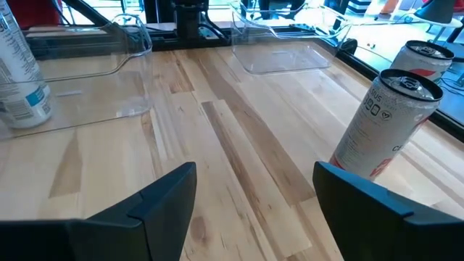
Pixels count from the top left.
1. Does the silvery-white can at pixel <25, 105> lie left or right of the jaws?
Left.
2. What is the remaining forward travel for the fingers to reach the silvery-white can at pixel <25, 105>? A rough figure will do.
About 20 cm.
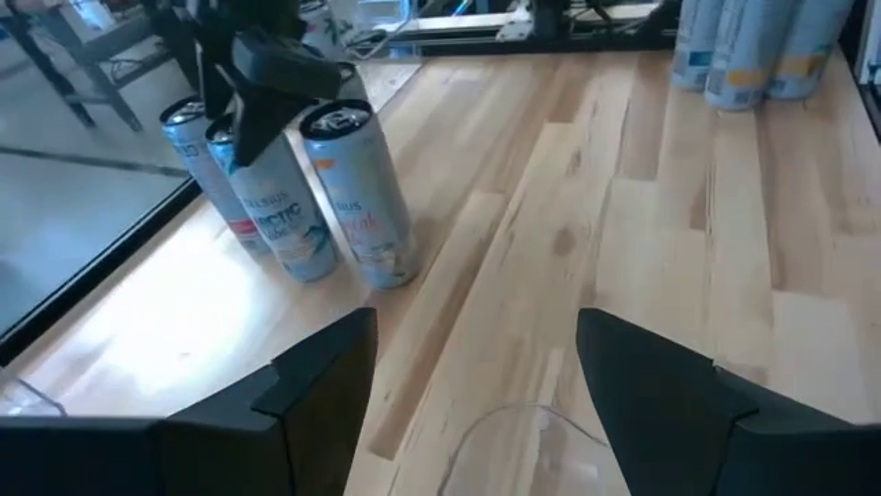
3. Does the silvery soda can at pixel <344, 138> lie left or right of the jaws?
Left.
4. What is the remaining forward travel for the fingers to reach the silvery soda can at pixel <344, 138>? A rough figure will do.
About 21 cm.
